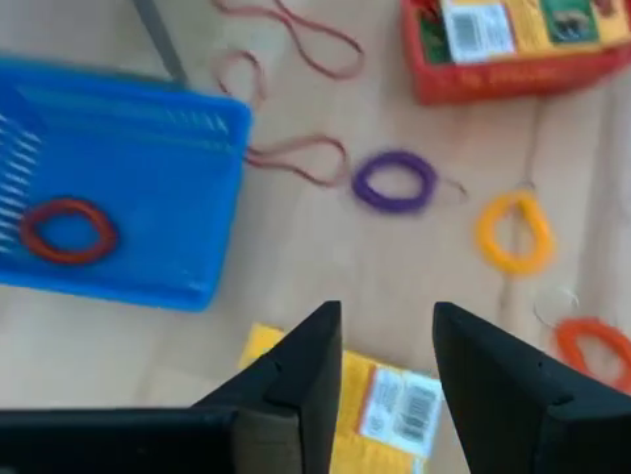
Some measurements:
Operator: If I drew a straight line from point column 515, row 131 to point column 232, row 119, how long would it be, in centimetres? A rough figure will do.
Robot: Close to 19 cm.
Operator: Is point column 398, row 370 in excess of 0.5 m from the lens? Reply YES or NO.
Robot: NO.
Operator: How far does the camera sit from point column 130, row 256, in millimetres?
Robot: Point column 130, row 256 sits about 269 mm away.
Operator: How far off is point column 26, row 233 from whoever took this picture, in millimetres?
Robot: It's roughly 264 mm from the lens.
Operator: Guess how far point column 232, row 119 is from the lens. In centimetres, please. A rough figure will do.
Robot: It's about 24 cm away.
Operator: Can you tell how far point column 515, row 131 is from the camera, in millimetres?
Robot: Maybe 287 mm.
